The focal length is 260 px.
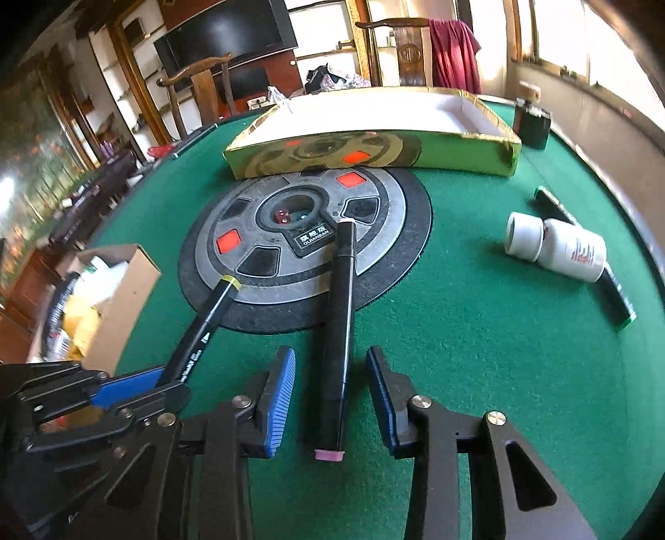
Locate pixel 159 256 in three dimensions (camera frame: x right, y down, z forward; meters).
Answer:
(-0.175, -0.032, 0.223)

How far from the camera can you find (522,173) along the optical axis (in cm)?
19.5

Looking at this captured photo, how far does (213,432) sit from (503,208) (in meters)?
0.24

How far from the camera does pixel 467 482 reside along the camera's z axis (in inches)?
3.12

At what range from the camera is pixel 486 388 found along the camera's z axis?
10.4cm

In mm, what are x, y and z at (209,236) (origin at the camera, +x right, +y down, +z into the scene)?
(-111, -47, 217)

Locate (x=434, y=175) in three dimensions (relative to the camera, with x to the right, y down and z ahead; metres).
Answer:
(0.099, -0.104, 0.208)

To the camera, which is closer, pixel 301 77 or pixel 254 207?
pixel 254 207

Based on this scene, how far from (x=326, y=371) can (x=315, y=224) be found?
0.12m

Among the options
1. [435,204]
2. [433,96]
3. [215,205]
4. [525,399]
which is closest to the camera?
[525,399]

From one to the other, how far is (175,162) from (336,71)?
1.43 m

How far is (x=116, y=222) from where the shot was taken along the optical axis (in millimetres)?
326

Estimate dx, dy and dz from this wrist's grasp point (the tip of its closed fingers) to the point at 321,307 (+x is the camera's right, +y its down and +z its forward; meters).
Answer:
(-0.005, -0.024, 0.021)

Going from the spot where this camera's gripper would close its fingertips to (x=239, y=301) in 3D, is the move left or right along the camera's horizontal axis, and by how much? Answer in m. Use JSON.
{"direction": "left", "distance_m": 0.061}

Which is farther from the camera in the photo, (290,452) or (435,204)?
(435,204)

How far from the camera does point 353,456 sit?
10.0 centimetres

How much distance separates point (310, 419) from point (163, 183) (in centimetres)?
44.6

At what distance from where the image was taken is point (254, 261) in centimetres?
18.3

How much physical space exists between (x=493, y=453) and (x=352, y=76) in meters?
1.91

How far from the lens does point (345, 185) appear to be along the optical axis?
0.22 m

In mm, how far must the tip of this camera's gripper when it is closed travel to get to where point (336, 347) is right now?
11

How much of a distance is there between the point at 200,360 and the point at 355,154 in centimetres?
22.0

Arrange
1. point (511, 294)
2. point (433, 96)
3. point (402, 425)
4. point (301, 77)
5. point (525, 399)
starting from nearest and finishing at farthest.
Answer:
point (402, 425), point (525, 399), point (511, 294), point (433, 96), point (301, 77)

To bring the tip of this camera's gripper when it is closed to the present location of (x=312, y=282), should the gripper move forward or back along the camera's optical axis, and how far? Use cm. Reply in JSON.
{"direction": "forward", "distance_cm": 3.2}

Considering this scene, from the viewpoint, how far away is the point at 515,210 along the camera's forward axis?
0.17 meters

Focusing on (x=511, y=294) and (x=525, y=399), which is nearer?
(x=525, y=399)

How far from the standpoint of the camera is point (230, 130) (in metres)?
0.44
